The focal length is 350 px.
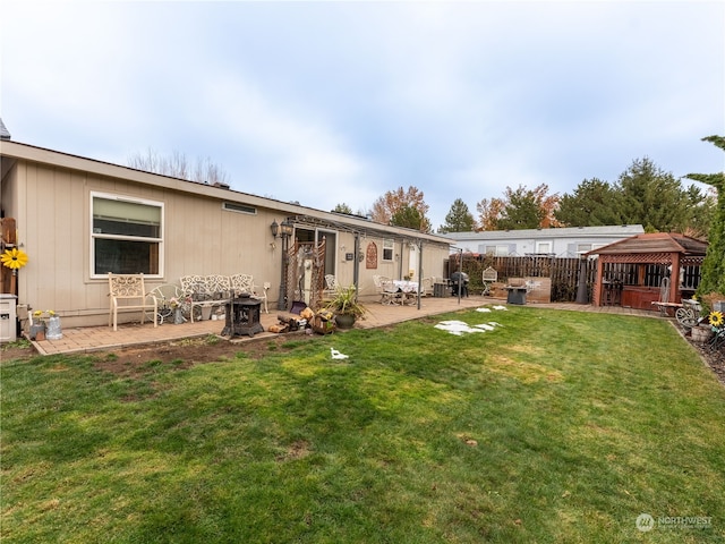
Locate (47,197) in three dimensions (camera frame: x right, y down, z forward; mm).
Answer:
(-4673, -1099, 5176)

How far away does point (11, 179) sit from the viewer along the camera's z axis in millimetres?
5320

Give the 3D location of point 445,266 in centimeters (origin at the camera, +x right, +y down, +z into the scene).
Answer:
(378, -23, 1585)

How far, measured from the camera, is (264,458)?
2.17 metres

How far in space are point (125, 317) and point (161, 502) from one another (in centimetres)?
536

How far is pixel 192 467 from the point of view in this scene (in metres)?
2.04

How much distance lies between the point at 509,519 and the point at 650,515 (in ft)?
2.58

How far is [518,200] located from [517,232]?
7990mm

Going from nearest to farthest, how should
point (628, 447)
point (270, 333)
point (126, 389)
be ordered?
point (628, 447)
point (126, 389)
point (270, 333)

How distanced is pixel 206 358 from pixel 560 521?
3784mm

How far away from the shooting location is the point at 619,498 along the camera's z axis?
1.96 m

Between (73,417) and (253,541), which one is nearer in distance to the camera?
(253,541)

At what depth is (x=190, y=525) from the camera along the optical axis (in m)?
1.59

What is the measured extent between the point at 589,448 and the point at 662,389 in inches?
80.9

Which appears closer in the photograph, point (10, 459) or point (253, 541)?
point (253, 541)

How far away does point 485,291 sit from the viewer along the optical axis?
47.1 feet

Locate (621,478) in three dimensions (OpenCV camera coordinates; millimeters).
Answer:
(1583, 1264, 2137)

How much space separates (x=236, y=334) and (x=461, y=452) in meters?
3.92

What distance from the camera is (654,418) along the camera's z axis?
9.87 ft

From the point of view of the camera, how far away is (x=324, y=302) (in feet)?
22.5

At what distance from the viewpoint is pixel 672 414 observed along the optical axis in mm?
3109

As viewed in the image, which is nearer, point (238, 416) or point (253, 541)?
point (253, 541)

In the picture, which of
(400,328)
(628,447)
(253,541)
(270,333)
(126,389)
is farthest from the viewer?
(400,328)
